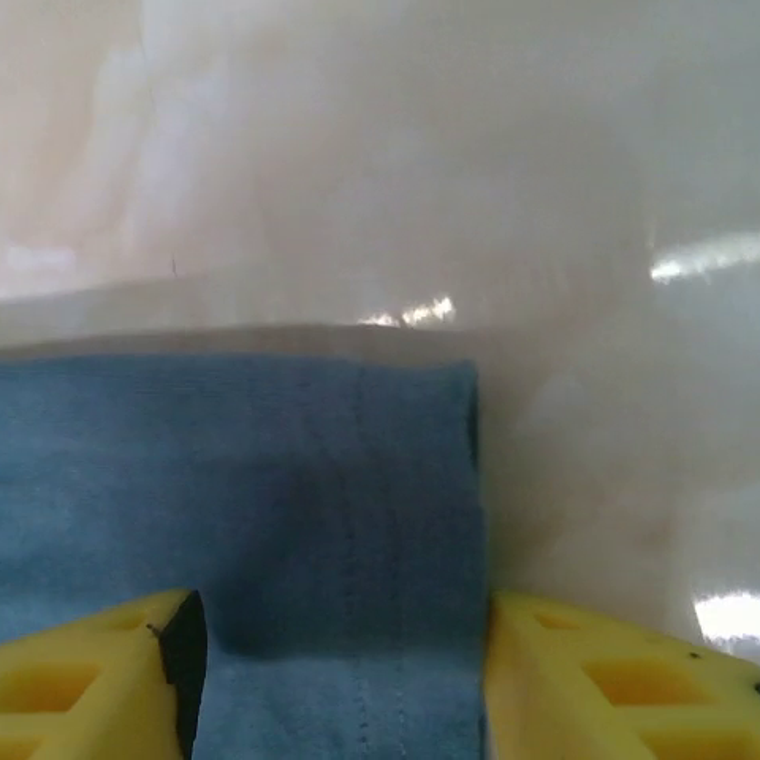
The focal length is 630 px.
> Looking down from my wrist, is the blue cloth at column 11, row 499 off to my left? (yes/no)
yes
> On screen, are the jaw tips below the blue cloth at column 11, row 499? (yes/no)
yes
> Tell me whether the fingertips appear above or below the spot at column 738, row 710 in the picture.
above
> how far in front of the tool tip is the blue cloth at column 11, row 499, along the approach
about 19 mm
